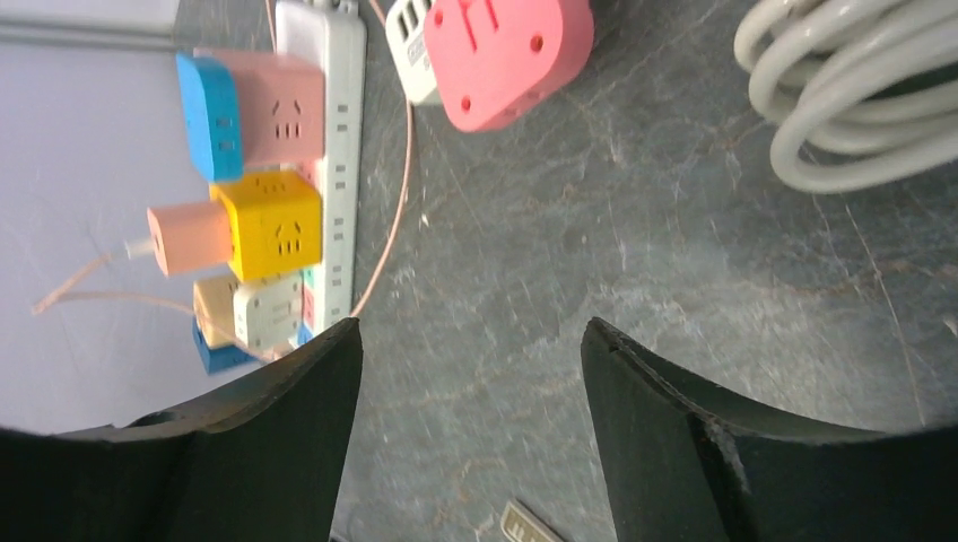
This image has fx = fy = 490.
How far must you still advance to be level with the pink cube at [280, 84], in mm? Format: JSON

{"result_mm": 188}

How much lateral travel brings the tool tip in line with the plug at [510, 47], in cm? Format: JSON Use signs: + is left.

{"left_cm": -1.3}

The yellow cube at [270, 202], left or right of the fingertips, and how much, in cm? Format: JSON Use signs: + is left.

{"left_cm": 13.7}

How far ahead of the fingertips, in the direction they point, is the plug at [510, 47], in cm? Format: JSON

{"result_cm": 8.1}

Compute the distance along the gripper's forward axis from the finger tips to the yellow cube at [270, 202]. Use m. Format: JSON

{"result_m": 0.162}

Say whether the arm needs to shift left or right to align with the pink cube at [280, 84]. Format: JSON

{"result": "left"}

